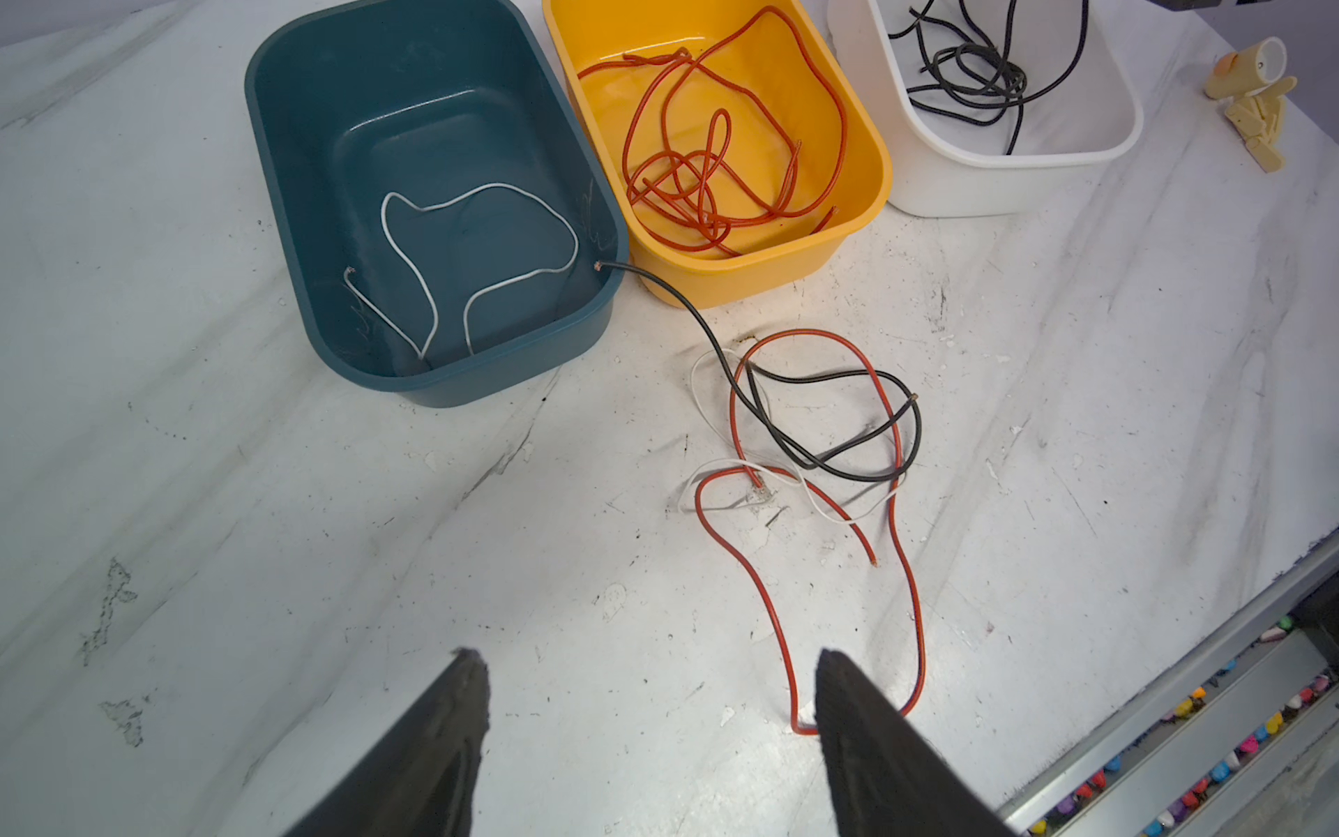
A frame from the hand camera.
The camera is 28 cm above the work surface.
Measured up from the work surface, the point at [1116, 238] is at 0 cm.
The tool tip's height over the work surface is 17 cm.
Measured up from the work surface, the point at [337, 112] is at 2 cm.
